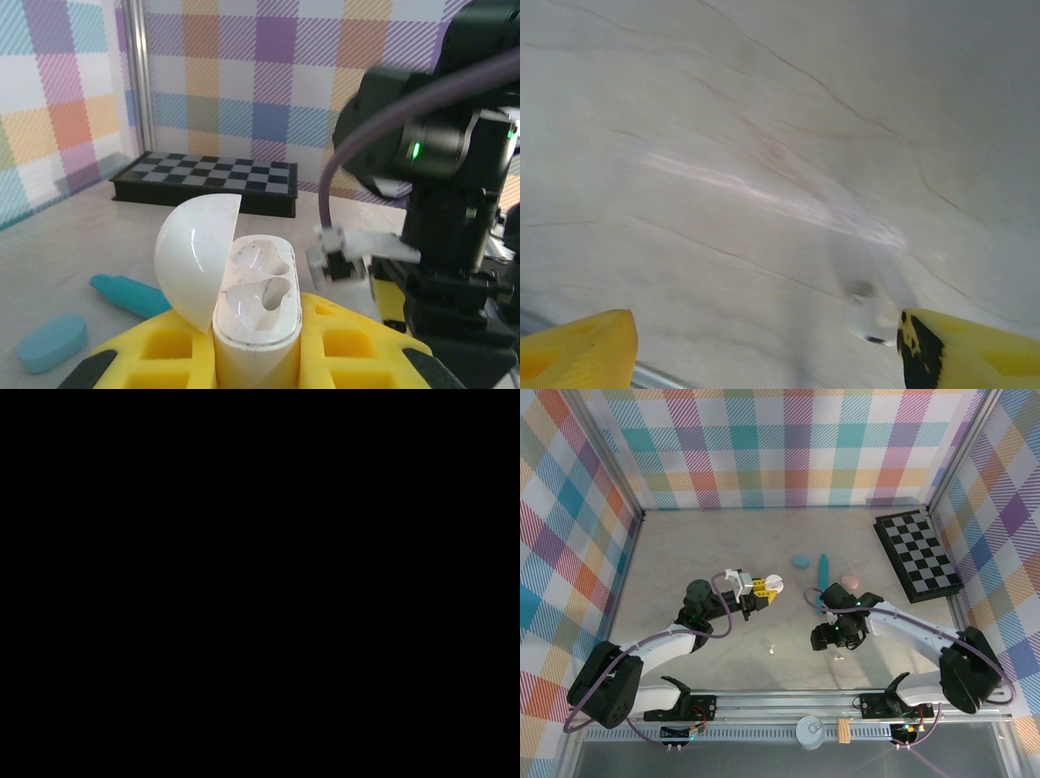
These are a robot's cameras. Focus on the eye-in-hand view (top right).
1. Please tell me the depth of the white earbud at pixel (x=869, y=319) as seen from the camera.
around 14.8 centimeters
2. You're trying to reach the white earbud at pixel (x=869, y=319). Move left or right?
right
